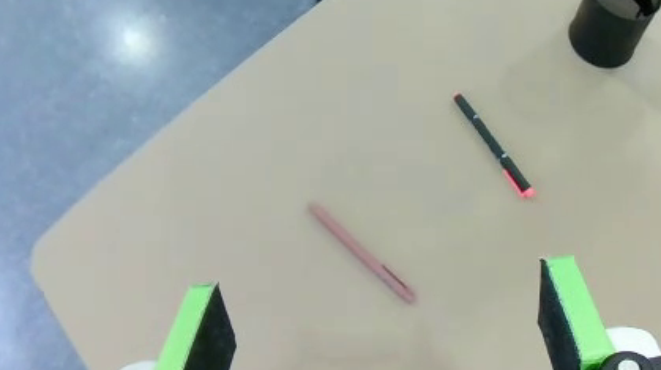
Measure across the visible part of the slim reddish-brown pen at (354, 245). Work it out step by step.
Physical size ≈ 14.4 cm
Opposite edges: (309, 204), (414, 301)
Size in pixels = √((414 − 309)² + (301 − 204)²) = 143 px
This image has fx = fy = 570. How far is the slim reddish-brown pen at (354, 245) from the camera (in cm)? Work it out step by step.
Distance from the camera = focal length × physical size ÷ size in pixels = 570 × 14.4 ÷ 143 = 57.4 cm
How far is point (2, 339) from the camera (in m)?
1.415
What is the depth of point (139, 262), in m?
0.562
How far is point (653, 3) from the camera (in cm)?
55.9
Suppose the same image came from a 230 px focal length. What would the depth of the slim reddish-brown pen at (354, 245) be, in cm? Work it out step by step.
Distance from the camera = focal length × physical size ÷ size in pixels = 230 × 14.4 ÷ 143 = 23.2 cm
